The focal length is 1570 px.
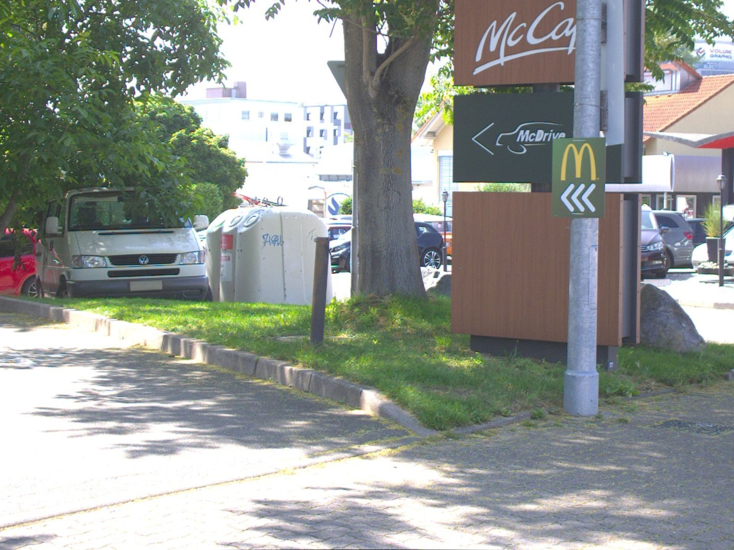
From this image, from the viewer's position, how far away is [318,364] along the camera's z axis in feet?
36.1

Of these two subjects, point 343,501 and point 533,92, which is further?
point 533,92

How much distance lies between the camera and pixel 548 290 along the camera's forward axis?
11.6 m

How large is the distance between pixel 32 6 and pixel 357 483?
587 inches

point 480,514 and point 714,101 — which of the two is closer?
point 480,514

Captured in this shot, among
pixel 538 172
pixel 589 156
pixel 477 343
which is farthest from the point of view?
pixel 477 343

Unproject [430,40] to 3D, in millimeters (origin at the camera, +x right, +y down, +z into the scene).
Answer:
(544, -1987, 13361)

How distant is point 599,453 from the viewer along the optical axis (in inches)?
339

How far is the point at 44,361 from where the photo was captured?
12.6 m

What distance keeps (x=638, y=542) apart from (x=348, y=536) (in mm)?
1240

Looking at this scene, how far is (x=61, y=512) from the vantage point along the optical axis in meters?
6.73

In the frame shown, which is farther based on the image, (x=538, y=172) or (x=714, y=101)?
(x=714, y=101)

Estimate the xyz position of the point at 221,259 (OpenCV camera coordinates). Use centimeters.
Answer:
(-213, -22, 2299)

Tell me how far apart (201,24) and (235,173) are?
136 feet

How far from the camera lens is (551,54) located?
11.5 meters

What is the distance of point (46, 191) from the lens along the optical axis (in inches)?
857

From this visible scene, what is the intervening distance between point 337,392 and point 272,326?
10.8ft

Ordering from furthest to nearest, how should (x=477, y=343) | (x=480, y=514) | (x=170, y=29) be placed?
(x=170, y=29)
(x=477, y=343)
(x=480, y=514)

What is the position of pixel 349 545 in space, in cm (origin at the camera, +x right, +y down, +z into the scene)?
(-7, 109, 635)

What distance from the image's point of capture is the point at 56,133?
60.9ft

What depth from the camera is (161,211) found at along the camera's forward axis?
20288 millimetres

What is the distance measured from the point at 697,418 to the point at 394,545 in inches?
168

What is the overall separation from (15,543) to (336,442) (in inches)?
111
